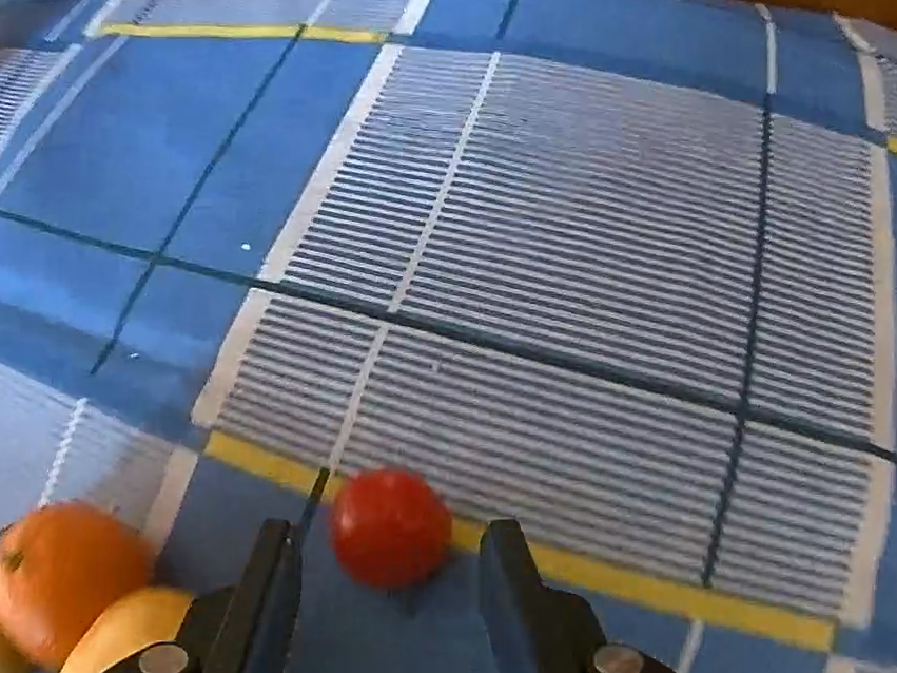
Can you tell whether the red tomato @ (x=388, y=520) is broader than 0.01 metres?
yes

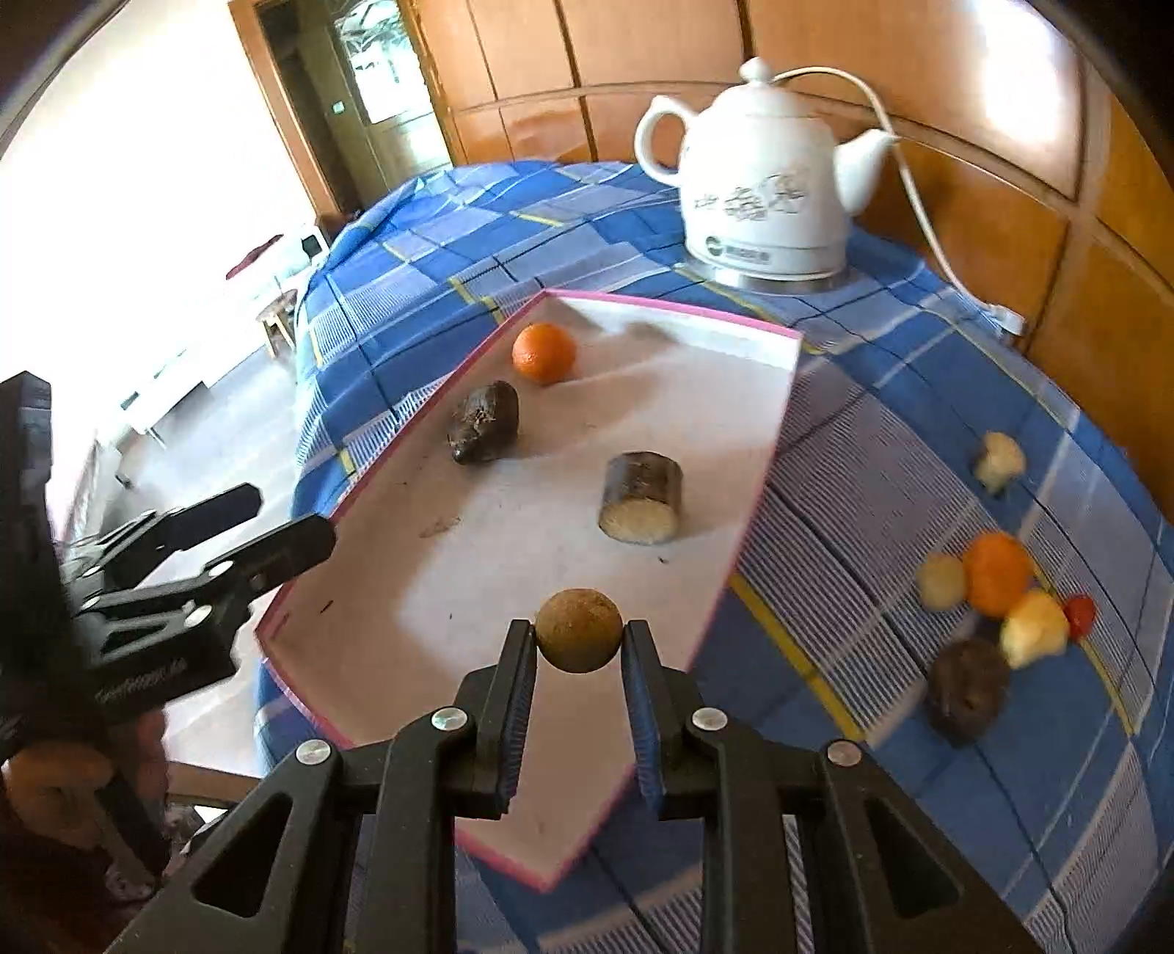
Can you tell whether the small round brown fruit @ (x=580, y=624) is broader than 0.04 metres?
no

